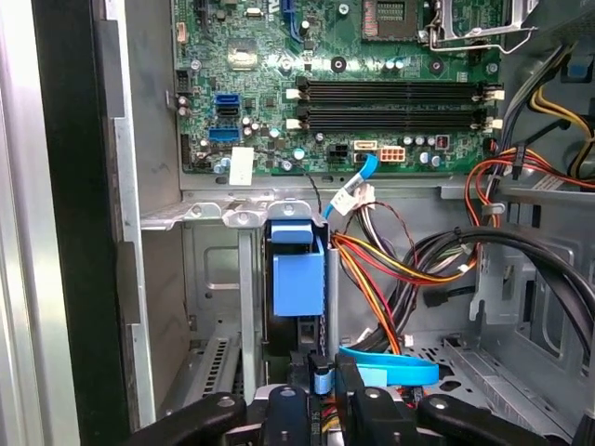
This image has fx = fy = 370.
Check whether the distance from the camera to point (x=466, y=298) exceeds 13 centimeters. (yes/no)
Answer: Yes
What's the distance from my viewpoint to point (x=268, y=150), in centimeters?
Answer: 28.3 centimeters
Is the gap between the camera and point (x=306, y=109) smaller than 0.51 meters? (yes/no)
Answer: Yes
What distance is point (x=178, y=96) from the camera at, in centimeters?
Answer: 26.8 centimeters
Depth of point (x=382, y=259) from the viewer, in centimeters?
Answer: 23.6 centimeters
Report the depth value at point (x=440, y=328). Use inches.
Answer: 13.0 inches
